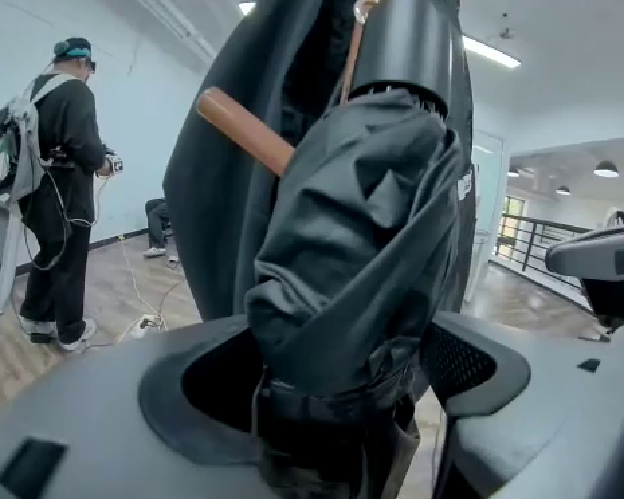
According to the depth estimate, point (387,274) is 0.063 metres from the camera.
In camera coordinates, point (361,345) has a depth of 0.068 metres.
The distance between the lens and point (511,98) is 2.044 metres.
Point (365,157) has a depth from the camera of 0.062 metres.
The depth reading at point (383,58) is 0.063 metres.
